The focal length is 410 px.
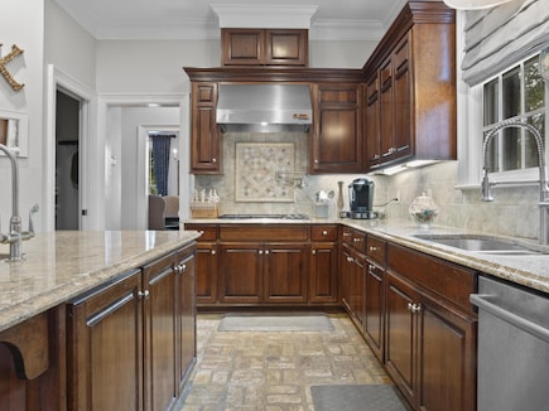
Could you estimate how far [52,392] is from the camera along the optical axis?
92 centimetres

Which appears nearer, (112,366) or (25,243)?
(112,366)

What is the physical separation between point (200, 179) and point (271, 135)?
93cm

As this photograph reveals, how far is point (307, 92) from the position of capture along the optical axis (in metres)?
4.15

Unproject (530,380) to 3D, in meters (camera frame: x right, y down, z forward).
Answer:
(0.65, 0.44, 1.02)

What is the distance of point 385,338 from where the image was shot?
7.83 feet

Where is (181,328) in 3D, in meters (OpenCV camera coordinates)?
(-0.48, 0.64, 2.12)

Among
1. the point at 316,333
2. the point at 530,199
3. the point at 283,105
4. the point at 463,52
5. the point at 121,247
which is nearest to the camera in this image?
the point at 121,247

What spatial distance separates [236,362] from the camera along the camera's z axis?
2701 millimetres

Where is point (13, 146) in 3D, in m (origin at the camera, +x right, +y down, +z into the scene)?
(-2.14, -0.48, 3.42)

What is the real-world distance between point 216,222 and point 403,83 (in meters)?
2.00

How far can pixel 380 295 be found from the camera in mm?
2480

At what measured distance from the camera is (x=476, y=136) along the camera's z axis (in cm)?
263

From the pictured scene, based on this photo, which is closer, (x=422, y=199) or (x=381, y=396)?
(x=381, y=396)

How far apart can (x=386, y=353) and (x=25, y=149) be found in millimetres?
3222

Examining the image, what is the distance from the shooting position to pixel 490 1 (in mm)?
1810

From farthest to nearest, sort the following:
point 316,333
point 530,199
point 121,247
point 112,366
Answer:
point 316,333 → point 530,199 → point 121,247 → point 112,366

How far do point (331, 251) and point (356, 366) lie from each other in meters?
1.39

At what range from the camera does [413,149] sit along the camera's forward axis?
9.02 feet

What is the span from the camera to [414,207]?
103 inches

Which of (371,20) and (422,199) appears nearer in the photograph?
(422,199)

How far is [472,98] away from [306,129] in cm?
191

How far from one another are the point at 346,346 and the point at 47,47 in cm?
361
